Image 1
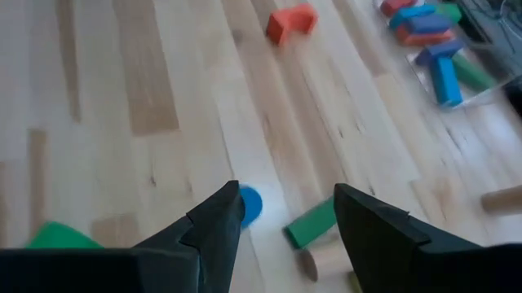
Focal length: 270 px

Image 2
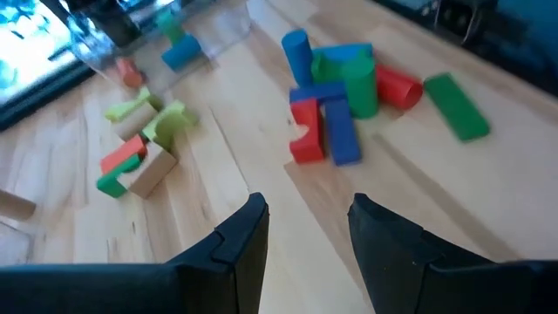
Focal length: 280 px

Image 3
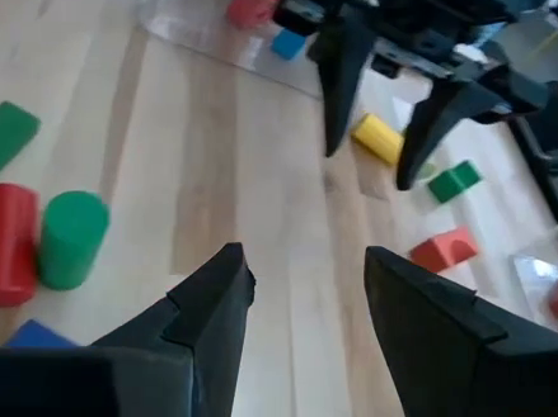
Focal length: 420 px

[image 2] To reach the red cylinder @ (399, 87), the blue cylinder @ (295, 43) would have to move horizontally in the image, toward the right.
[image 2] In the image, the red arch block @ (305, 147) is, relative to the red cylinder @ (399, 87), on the left.
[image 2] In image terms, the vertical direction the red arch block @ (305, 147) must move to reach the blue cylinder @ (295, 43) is up.
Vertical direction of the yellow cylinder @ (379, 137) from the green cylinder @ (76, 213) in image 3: up
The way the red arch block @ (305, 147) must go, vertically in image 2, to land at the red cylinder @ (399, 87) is up.
